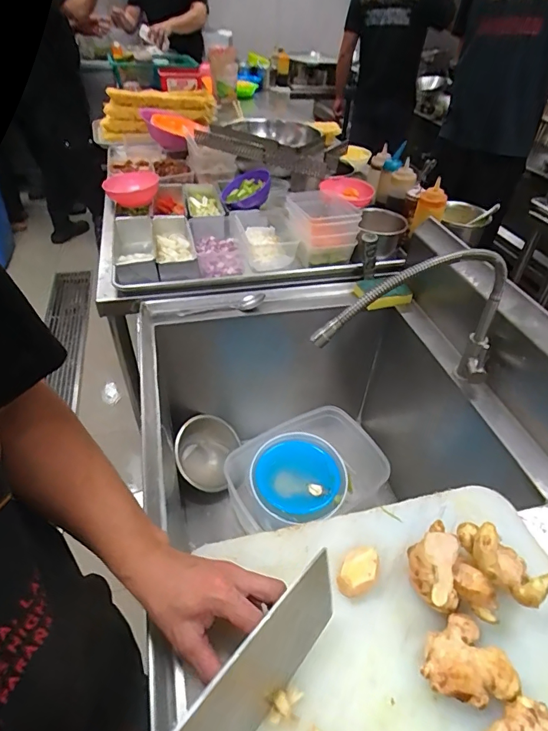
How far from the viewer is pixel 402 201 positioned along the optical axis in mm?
1055

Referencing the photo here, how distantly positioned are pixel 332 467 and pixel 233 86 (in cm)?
200.1

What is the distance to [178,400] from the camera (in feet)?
3.307

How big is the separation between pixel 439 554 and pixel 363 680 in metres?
0.130

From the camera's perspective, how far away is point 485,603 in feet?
1.313

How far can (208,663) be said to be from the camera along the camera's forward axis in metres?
0.355

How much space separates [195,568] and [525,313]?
60.4 centimetres

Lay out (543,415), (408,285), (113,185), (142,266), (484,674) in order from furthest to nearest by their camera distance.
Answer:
(113,185) > (408,285) > (142,266) > (543,415) > (484,674)

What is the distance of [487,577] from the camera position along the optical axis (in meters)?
0.414

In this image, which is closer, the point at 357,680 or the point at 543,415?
the point at 357,680

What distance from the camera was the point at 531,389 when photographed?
65.9 cm

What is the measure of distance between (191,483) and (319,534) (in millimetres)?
548

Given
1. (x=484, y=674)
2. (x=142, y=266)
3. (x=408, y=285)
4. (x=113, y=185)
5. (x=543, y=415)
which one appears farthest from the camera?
(x=113, y=185)

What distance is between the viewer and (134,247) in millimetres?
1015

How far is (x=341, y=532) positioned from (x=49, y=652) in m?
0.330

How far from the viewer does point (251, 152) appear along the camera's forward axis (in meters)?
1.163

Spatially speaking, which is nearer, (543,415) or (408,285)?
(543,415)

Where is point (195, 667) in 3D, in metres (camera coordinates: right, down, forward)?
(-0.064, 0.248, 0.355)

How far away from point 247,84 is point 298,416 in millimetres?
2108

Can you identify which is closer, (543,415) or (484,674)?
(484,674)

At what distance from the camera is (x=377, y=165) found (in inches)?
44.98

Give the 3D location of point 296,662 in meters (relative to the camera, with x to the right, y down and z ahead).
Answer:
(0.020, 0.256, 0.372)

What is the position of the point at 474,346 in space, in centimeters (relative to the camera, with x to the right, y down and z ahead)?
(33.3, -3.2, 71.9)
